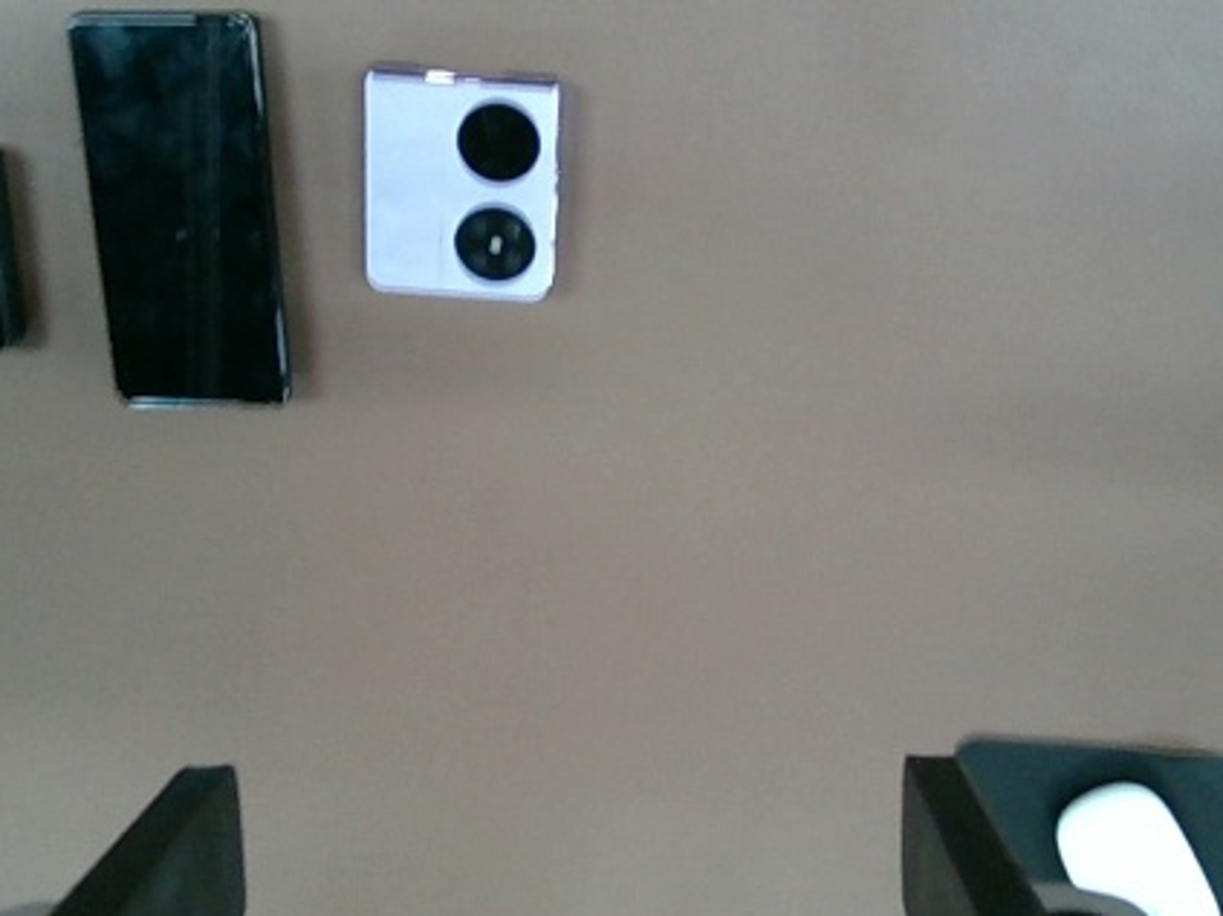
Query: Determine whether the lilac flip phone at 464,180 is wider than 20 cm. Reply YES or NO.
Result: NO
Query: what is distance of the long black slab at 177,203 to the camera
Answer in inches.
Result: 17.4 in from the camera.
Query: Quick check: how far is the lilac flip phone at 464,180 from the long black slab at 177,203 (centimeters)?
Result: That's roughly 11.5 cm.
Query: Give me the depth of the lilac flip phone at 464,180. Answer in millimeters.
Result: I'd estimate 436 mm.
